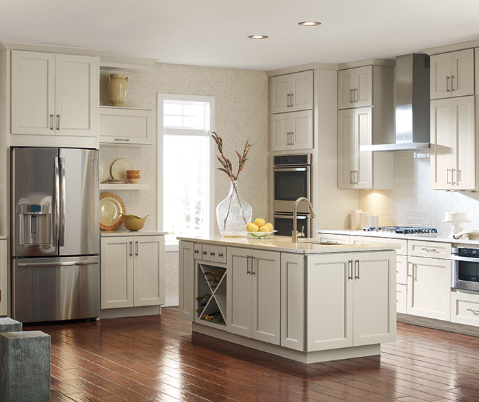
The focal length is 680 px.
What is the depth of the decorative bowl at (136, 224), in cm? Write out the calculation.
Opposite edges: (122, 215), (148, 215)
Actual span ≈ 26.8 cm
Span in pixels = 148 − 122 = 26 px
Depth = focal length × actual span ÷ span in pixels = 680 × 26.8 ÷ 26 = 700.9 cm
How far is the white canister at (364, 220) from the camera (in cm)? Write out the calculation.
Opposite edges: (362, 212), (362, 229)
Actual span ≈ 19.4 cm
Span in pixels = 229 − 212 = 17 px
Depth = focal length × actual span ÷ span in pixels = 680 × 19.4 ÷ 17 = 776.0 cm
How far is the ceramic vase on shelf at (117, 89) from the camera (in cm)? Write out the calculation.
Opposite edges: (118, 73), (114, 106)
Actual span ≈ 35.1 cm
Span in pixels = √((118 − 114)² + (106 − 73)²) = 33 px
Depth = focal length × actual span ÷ span in pixels = 680 × 35.1 ÷ 33 = 723.3 cm
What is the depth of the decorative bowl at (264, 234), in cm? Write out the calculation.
Opposite edges: (248, 233), (276, 231)
Actual span ≈ 24.9 cm
Span in pixels = √((276 − 248)² + (233 − 231)²) = 28 px
Depth = focal length × actual span ÷ span in pixels = 680 × 24.9 ÷ 28 = 604.7 cm
